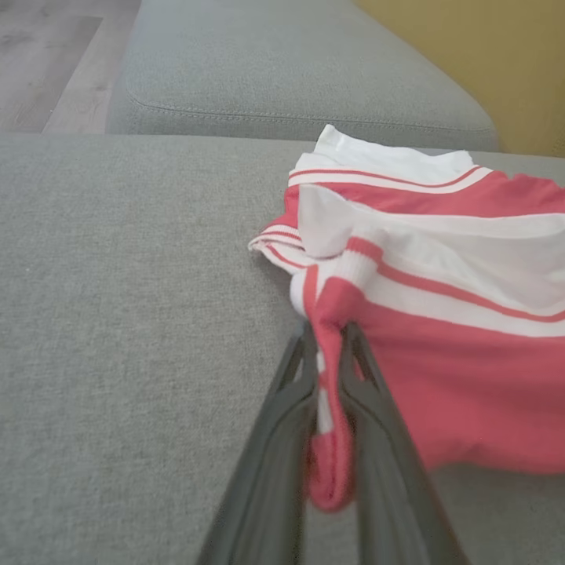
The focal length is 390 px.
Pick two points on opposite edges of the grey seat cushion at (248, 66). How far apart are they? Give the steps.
True size ≈ 49.9 cm
Edges: (123, 61), (448, 76)
Size in pixels = √((448 - 123)² + (76 - 61)²) = 325 px
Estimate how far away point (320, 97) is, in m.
0.488
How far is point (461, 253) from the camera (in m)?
0.152
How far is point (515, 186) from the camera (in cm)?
27.6
